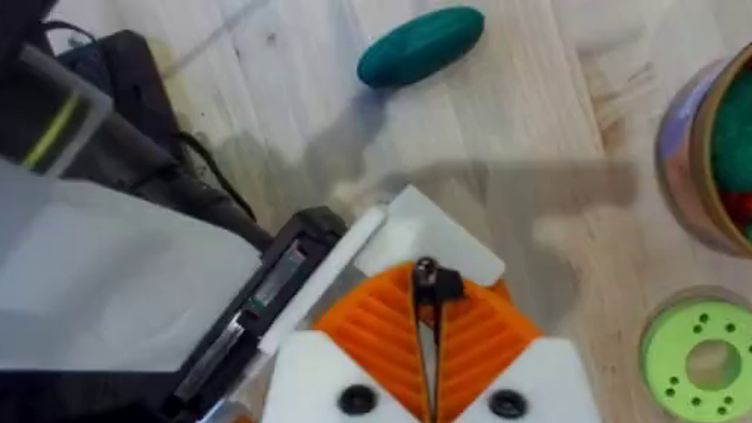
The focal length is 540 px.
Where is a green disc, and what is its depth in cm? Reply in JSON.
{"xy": [692, 323], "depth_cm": 36.8}
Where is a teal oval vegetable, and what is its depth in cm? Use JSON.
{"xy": [437, 37], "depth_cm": 34.6}
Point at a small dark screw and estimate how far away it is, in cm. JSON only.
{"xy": [506, 403], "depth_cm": 13.8}
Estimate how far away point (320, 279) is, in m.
0.20
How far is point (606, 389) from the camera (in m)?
0.40
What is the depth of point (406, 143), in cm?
38.6
